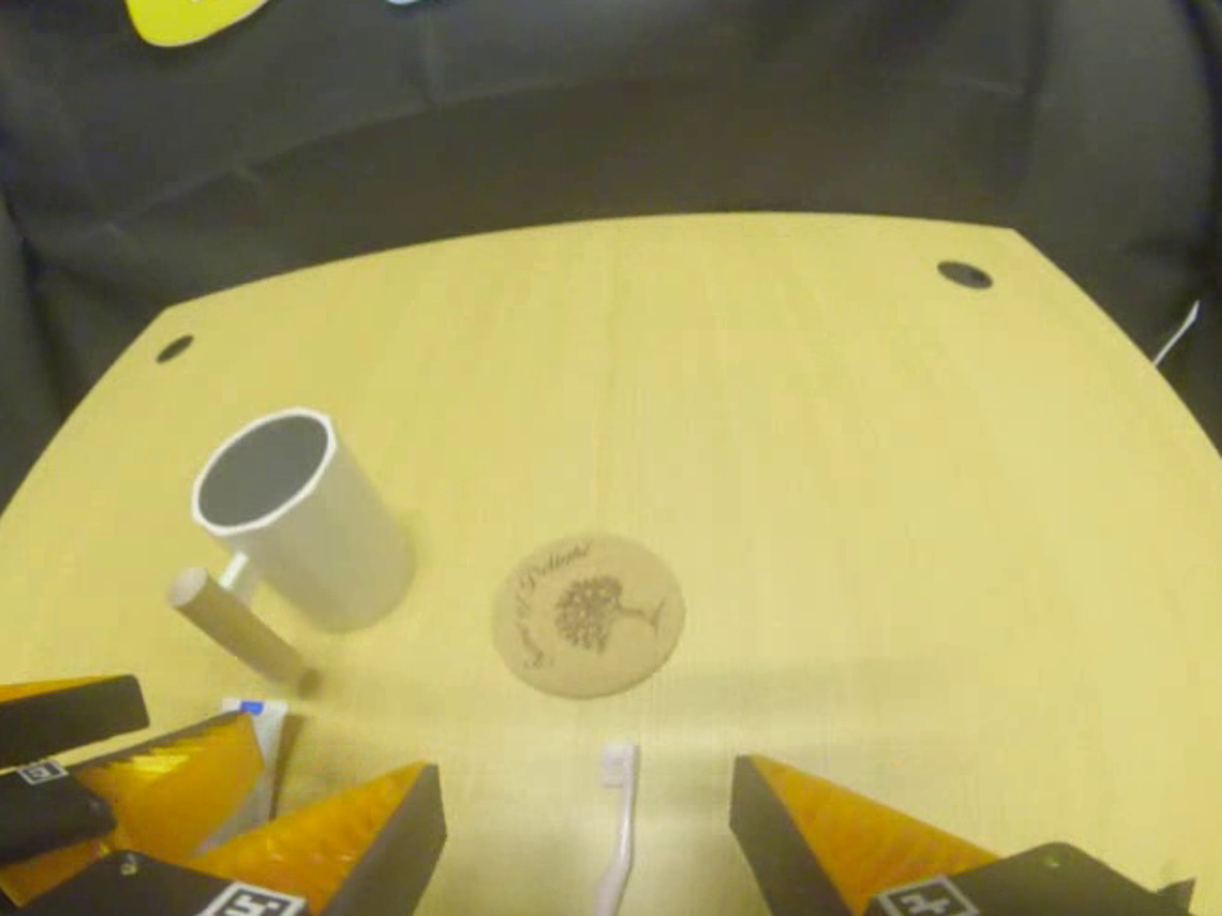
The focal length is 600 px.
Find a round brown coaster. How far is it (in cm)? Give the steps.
Pixel: (588, 601)
Edge pixels: (494, 615), (683, 615)
Apparent size = 683 - 494 = 189 px
True size ≈ 9.4 cm
Distance = focal length · true size / apparent size = 600 · 9.4 / 189 = 29.8 cm
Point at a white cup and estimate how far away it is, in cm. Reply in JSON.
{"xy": [342, 555], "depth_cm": 25.7}
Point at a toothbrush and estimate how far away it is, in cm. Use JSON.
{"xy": [622, 755], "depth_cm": 23.8}
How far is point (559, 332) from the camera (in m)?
0.471
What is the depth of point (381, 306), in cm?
55.6
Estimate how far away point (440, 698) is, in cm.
26.7
